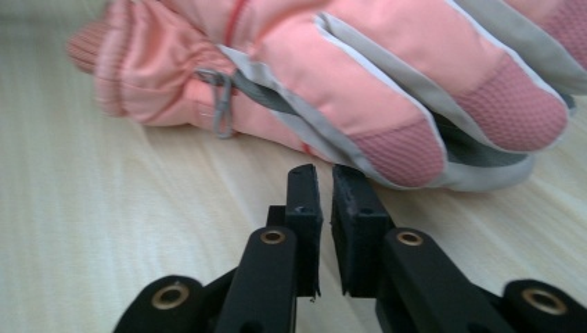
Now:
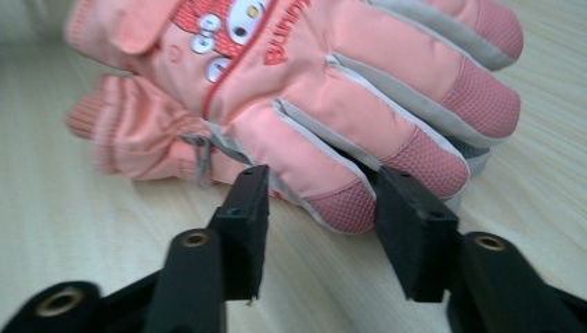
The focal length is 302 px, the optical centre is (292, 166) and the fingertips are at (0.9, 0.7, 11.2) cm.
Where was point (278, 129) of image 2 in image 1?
[321, 49]
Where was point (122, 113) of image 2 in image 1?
[130, 40]
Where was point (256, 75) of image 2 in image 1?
out of view
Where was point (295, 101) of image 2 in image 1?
[345, 16]
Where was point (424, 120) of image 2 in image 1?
[513, 48]
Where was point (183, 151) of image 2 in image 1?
[199, 92]
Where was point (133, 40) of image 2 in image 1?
out of view
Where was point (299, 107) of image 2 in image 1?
[350, 23]
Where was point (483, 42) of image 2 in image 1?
out of view
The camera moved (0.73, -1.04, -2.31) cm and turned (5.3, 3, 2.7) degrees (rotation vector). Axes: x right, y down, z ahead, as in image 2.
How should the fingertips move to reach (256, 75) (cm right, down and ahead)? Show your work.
Same point in image 1: out of view, so can't triangulate
Depth by eye ~ 12.7 cm
Right of the camera = (x - centre x) * depth / focal length = (256 - 292) * 12.7 / 302 = -1.5 cm
Down from the camera = (y - centre y) * depth / focal length = (75 - 166) * 12.7 / 302 = -3.8 cm
From the fingertips = (right, down, depth) - fingertips = (-1.5, -3.8, 12.7) - (0.9, 0.7, 11.2) = (-2.4, -4.5, 1.5) cm
Between the fingers? no
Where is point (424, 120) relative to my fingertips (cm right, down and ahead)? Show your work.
Same point in image 1: (513, 48)
Lens distortion: small
Corrected for the turn = (513, 48) rotated by (-5.3, -3, -2.7) degrees = (478, 73)
Parallax in x = 478 - 424 = 54 px
Pixels from centre = 478 - 292 = 186 px
Depth = (focal length * move right - pixels from centre * move ahead) / parallax = (302 * 0.73 - 186 * (-2.31)) / 54 = (220.46 - (-429.66)) / 54 = 650.12 / 54 = 12.0 cm
Right of the camera = (x - centre x) * depth / focal length = (424 - 292) * 12.0 / 302 = 5.2 cm
Down from the camera = (y - centre y) * depth / focal length = (120 - 166) * 12.0 / 302 = -1.8 cm
From the fingertips = (right, down, depth) - fingertips = (5.2, -1.8, 12.0) - (0.9, 0.7, 11.2) = (4.3, -2.5, 0.8) cm
Between the fingers? no
